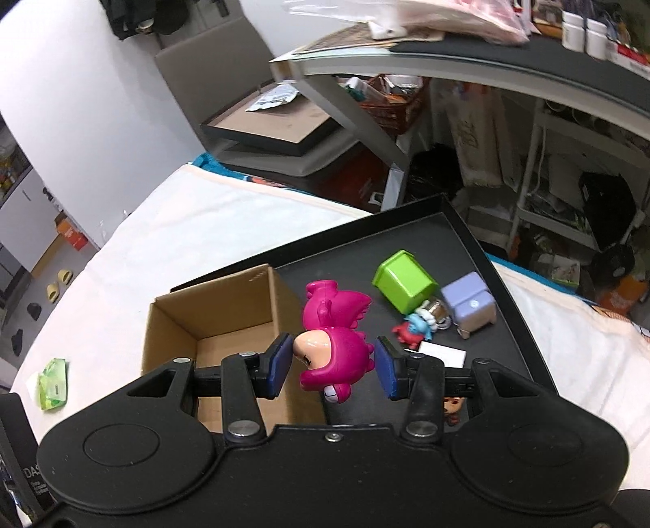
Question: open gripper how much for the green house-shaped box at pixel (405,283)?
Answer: 2.2 in

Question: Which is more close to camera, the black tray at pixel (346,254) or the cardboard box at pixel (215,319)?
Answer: the cardboard box

